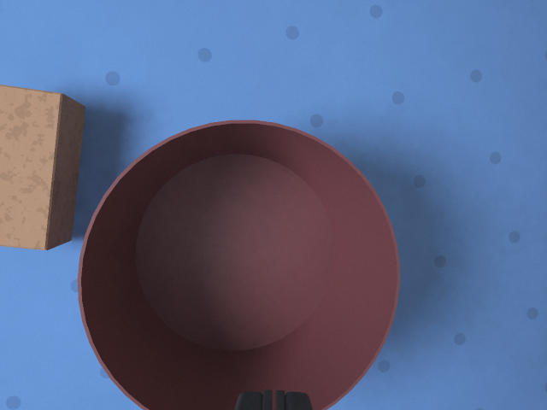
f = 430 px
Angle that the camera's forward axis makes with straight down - 8 deg
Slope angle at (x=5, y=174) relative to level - 0 deg
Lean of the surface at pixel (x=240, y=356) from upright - 11 deg
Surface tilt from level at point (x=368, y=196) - 88 deg
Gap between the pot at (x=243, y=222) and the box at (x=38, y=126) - 0.029 m
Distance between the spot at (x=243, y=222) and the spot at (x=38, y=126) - 0.114 m
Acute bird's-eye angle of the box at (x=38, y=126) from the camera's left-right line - 83 deg
